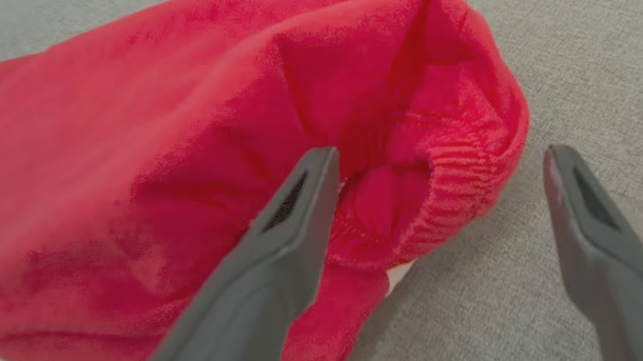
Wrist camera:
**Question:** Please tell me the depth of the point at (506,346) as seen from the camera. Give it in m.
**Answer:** 0.140 meters.

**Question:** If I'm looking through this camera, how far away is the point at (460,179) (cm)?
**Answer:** 11.9 centimeters.

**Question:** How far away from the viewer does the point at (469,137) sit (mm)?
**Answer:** 124 millimeters.

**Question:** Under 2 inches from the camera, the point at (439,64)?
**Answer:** No.

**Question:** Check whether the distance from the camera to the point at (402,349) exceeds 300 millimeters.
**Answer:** No.

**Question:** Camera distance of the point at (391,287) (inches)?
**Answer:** 5.7 inches.

